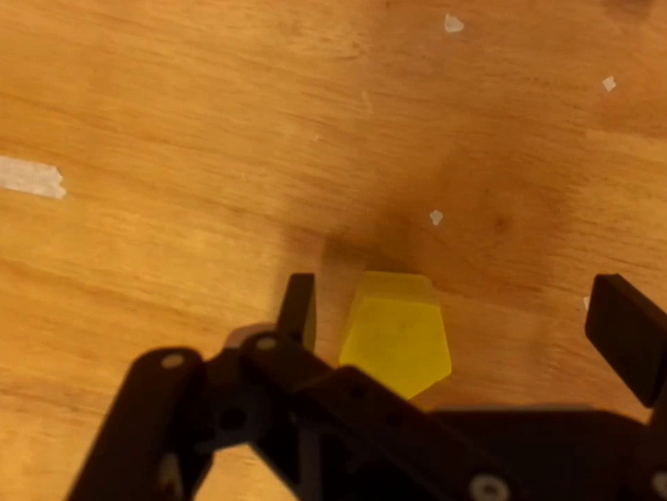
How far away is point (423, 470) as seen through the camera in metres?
0.07

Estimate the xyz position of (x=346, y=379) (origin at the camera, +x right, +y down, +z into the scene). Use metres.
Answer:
(0.002, 0.024, 0.094)

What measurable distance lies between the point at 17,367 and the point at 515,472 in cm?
23.3

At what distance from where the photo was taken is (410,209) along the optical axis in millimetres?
209

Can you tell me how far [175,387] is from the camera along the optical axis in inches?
3.91

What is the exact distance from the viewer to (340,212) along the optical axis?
21.3 centimetres

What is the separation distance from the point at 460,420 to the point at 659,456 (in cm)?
3.2

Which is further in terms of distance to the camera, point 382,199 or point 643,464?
point 382,199

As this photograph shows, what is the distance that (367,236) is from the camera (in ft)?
0.70

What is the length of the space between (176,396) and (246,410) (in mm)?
22

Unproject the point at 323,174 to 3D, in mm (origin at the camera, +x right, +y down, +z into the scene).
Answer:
(-4, -31, 211)

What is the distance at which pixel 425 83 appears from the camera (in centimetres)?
20.1

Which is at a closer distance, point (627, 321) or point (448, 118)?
point (627, 321)

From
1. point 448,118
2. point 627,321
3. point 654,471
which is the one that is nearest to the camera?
point 654,471

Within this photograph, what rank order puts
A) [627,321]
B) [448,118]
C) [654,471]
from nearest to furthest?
[654,471] < [627,321] < [448,118]

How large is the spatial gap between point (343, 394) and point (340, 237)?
0.13m

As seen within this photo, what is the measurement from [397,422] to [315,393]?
0.052 feet

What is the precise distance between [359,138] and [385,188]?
2.3 centimetres

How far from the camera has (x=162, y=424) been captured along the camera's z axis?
0.295 feet

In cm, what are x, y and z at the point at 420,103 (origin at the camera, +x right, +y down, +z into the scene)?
(3.5, -5.9, 20.3)

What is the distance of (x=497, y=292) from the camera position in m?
0.21

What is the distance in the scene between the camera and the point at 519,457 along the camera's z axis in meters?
0.08
